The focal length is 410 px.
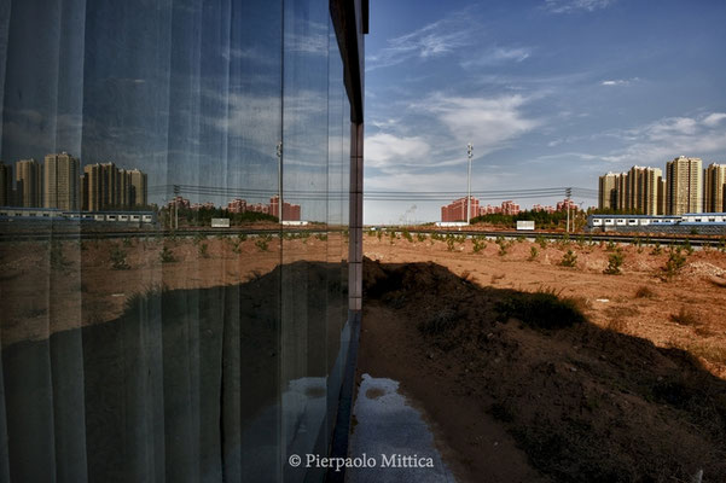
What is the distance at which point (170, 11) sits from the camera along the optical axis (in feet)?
1.75

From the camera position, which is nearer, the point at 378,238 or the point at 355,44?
the point at 355,44

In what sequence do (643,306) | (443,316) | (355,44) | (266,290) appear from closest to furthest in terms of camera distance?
(266,290) < (355,44) < (443,316) < (643,306)

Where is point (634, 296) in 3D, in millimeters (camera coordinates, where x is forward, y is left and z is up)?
(8438, -5643, -1141)

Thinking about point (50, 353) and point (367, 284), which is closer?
point (50, 353)

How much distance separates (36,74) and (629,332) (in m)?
6.88

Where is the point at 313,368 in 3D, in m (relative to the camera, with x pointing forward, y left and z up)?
(1.73, 0.21, -0.54)

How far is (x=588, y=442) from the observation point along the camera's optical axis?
2961 mm

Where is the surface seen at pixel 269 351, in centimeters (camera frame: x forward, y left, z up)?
(97, 22, -26)

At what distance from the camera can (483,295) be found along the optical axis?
23.3ft

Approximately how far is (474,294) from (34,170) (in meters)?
7.23

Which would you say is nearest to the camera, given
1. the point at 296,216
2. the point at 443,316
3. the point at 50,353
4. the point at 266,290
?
the point at 50,353

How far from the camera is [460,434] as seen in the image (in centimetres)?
308

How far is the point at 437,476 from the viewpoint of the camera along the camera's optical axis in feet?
8.19

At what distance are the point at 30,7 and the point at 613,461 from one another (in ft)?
11.4

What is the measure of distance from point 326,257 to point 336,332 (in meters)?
0.84

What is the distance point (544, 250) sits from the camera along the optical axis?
15.7 meters

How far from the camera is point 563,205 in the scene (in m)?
51.4

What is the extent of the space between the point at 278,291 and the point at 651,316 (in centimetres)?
764

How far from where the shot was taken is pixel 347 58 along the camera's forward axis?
3.76 m

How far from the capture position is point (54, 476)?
37cm

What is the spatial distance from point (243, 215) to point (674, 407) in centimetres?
432

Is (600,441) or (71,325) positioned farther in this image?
(600,441)
